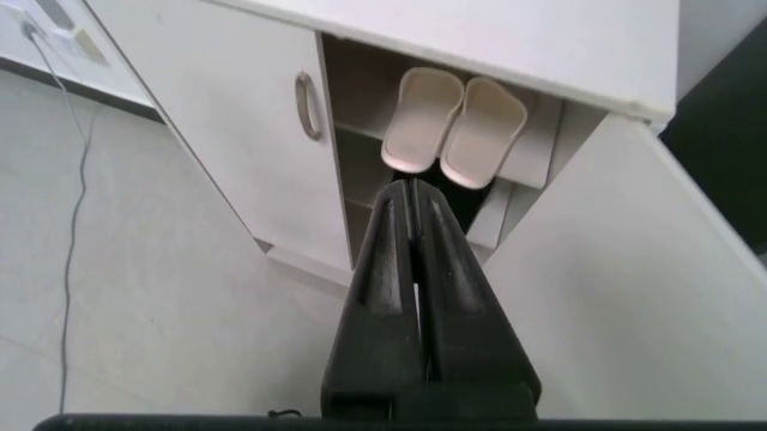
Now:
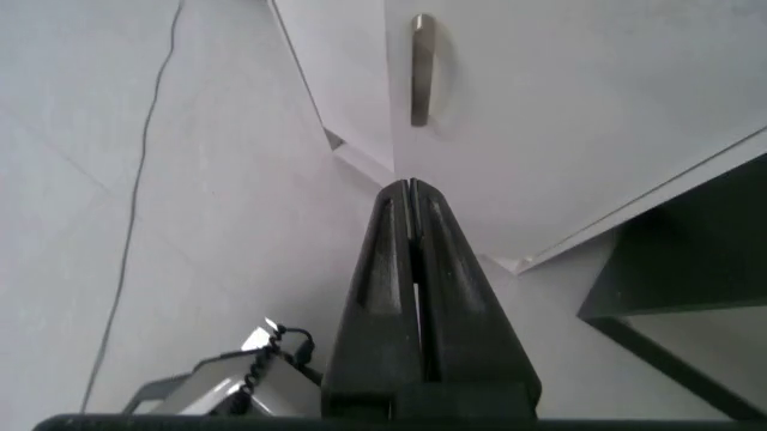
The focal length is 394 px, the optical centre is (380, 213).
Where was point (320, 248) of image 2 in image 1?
[272, 348]
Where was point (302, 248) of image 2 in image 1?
[254, 353]
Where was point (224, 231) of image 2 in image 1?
[170, 357]
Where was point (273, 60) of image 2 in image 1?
[191, 181]
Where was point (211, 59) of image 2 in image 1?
[127, 191]
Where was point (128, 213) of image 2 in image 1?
[59, 366]
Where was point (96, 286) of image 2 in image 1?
out of view
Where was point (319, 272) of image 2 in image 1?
[275, 372]
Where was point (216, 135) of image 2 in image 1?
[145, 263]
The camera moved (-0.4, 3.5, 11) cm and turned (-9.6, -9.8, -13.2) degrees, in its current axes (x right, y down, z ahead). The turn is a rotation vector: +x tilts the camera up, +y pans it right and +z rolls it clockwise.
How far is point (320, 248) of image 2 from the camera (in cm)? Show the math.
Match in image 1: (272, 348)
Lens distortion: small
With the camera's turn undone = (272, 348) rotated by (9.6, 9.8, 13.2) degrees = (326, 256)
Parallax in y = 256 - 248 = 8 px, too small to triangulate
Depth ≈ 100.7 cm
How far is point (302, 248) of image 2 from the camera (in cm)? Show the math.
Match in image 1: (254, 353)
Lens distortion: small
With the camera's turn undone = (254, 353) rotated by (9.6, 9.8, 13.2) degrees = (309, 256)
Parallax in y = 256 - 248 = 8 px, too small to triangulate
Depth ≈ 101.4 cm
